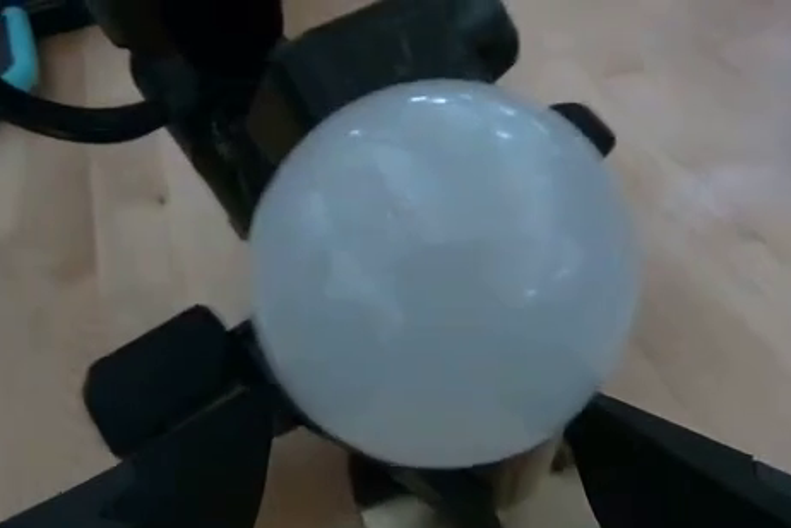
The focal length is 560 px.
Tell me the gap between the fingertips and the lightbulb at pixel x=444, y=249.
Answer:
39 mm
